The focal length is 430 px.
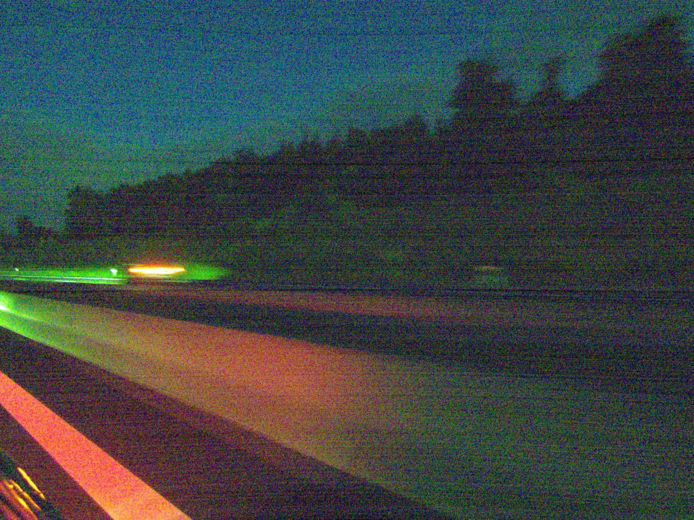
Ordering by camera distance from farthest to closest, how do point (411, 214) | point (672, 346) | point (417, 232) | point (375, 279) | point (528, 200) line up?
1. point (411, 214)
2. point (417, 232)
3. point (528, 200)
4. point (375, 279)
5. point (672, 346)

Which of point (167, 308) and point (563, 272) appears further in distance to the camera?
point (563, 272)

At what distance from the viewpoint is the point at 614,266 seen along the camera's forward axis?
819 inches

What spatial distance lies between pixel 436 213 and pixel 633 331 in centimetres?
3335

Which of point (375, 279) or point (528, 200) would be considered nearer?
point (375, 279)

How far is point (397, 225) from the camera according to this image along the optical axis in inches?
1467

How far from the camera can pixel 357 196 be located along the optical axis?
69.2 m

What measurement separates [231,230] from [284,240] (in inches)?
517

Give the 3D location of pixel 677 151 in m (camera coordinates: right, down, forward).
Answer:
(33.31, -10.71, 42.71)

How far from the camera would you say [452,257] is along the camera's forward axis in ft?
93.2

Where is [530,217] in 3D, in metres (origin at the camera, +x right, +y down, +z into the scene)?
(12.36, -2.78, 28.81)

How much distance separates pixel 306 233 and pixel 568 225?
25.5 meters

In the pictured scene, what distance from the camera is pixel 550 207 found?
28.9 metres

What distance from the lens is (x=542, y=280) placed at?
22.0 meters

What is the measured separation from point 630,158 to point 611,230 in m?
26.6

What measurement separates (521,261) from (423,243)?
29.0 ft

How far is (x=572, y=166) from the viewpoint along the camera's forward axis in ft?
148

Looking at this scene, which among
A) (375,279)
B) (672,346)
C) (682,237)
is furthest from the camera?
(375,279)

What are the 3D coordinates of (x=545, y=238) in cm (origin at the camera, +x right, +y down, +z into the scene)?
(1214, -129, 2621)

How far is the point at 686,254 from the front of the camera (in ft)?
65.6

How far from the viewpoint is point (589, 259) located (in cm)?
2226

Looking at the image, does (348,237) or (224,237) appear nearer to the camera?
(348,237)

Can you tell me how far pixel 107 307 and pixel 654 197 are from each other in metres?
28.4
